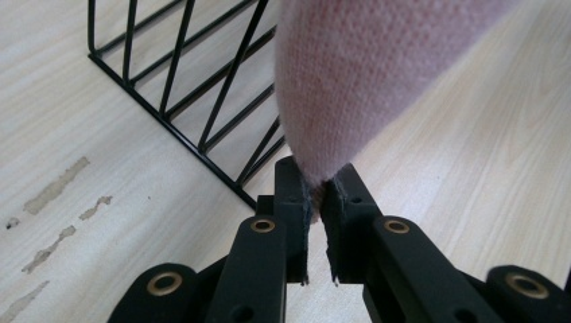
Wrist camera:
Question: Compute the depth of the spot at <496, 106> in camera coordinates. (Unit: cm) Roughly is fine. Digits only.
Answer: 24

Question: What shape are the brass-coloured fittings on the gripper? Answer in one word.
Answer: Round

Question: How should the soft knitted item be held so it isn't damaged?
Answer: Grip it gently, without snagging the fabric.

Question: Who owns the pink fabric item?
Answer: Can't tell from the photo.

